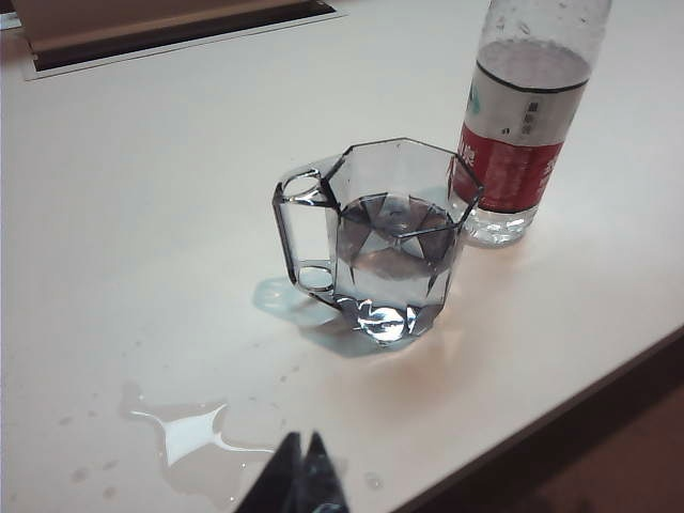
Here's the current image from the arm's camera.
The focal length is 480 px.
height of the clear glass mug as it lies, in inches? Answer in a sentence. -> I'd say 3.9 inches.
